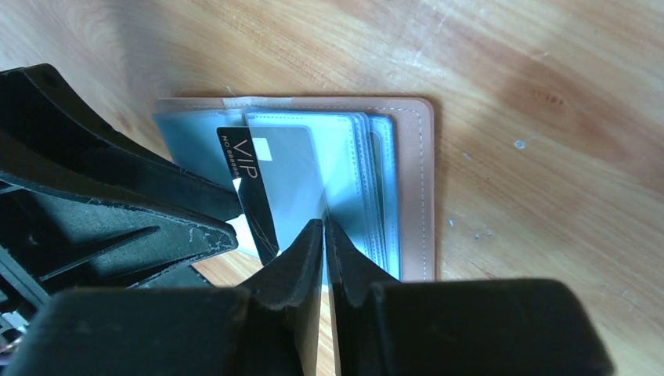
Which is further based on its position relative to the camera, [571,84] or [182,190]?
[182,190]

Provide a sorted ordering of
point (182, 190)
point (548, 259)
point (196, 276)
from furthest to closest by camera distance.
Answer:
point (196, 276) > point (182, 190) > point (548, 259)

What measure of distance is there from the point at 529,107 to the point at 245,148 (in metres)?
0.11

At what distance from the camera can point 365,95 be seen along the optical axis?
12.4 cm

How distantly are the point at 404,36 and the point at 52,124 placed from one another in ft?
0.54

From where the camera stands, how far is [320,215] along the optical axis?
149mm

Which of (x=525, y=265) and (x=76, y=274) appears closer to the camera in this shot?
(x=525, y=265)

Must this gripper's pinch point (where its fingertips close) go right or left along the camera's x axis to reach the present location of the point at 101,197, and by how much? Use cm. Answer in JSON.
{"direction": "left", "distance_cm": 8.7}

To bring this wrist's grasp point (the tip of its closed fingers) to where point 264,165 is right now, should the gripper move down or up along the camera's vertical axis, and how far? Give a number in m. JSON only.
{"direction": "up", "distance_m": 0.027}

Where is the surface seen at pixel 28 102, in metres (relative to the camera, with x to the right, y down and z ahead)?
(-0.138, -0.039, 0.153)

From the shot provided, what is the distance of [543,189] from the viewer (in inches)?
4.17

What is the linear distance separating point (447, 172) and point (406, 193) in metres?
0.02

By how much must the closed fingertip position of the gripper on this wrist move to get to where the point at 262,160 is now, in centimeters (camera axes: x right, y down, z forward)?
(-2.3, -3.0, 0.1)

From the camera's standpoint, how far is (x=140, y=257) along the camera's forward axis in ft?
0.51

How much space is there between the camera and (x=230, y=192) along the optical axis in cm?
17.9

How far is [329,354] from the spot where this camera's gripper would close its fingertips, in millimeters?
139

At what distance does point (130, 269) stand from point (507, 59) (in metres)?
0.18

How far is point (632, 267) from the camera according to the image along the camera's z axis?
10.3cm

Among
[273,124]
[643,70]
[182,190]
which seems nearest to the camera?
[643,70]

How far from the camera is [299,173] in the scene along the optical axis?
0.14m

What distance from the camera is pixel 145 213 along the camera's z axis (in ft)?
0.47

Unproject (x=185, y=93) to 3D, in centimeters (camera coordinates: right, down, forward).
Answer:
(-7.8, -5.1, 18.3)

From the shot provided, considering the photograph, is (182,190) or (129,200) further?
(182,190)

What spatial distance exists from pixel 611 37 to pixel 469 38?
3.3cm

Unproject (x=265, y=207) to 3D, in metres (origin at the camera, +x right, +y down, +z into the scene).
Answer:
(-0.031, 0.011, 0.165)

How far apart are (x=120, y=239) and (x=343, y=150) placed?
107mm

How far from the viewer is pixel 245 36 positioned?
0.14 metres
